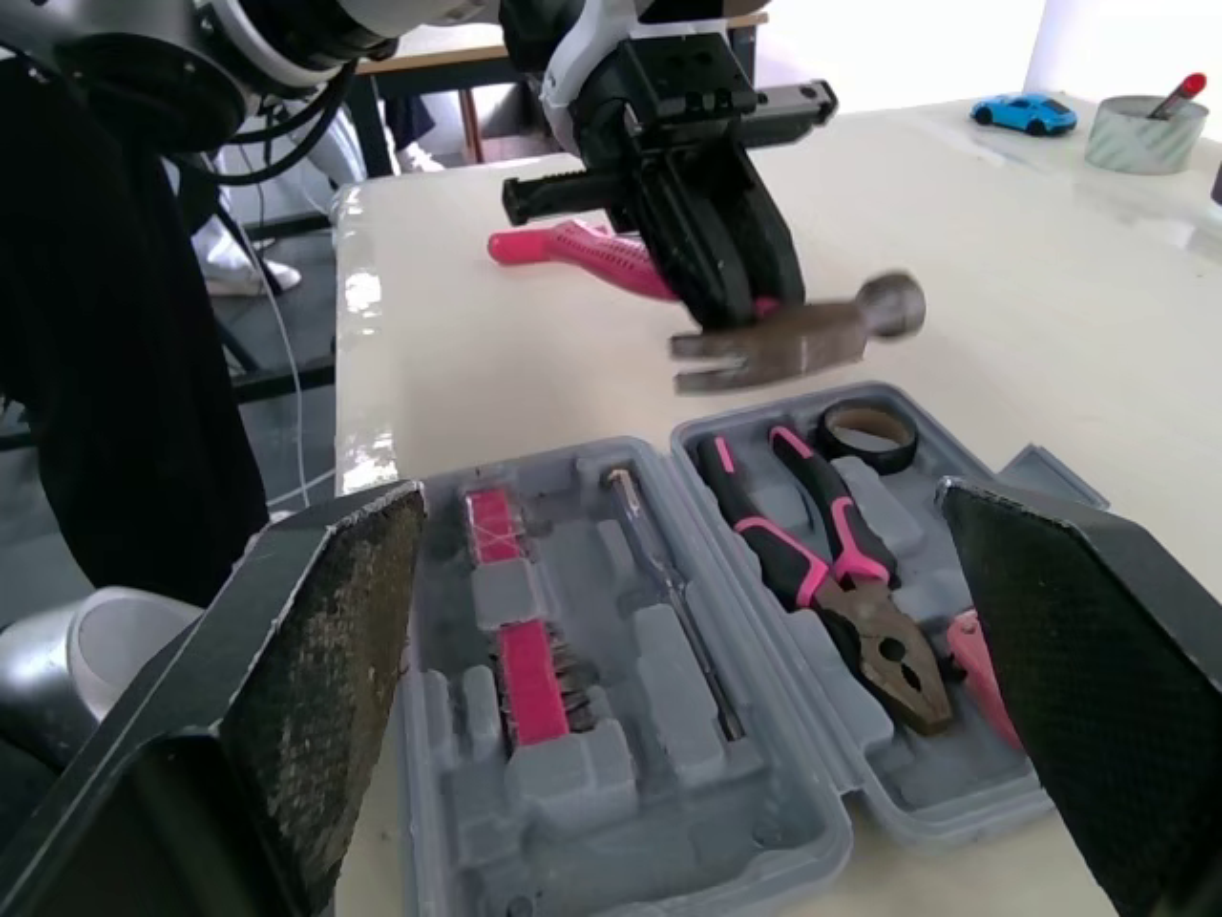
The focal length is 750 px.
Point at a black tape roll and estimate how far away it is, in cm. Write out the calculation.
Pixel: (863, 415)
Endpoints: (821, 417), (917, 448)
Size in pixels = √((917 − 821)² + (448 − 417)²) = 101 px
Actual size ≈ 4.3 cm
Distance = focal length × actual size ÷ size in pixels = 750 × 4.3 ÷ 101 = 31.9 cm
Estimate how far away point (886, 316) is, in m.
0.217
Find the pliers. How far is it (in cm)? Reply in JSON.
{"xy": [881, 640], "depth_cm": 24.4}
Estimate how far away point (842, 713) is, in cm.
22.7
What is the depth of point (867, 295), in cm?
21.9
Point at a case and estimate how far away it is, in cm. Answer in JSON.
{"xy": [642, 816], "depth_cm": 21.6}
